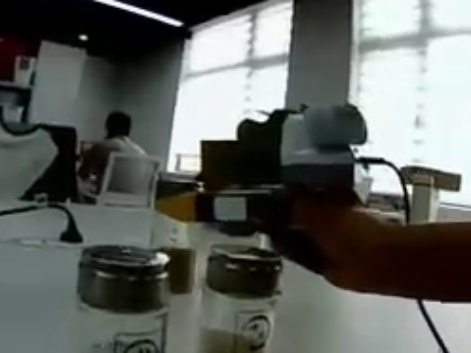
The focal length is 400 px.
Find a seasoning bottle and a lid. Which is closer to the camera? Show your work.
Seasoning bottle: pixel (124, 281), depth ≈ 16.8 cm
Lid: pixel (238, 268), depth ≈ 21.6 cm
Comparison: 16.8 < 21.6
Answer: seasoning bottle
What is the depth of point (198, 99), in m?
4.304
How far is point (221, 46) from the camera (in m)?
4.079
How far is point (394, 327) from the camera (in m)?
0.371
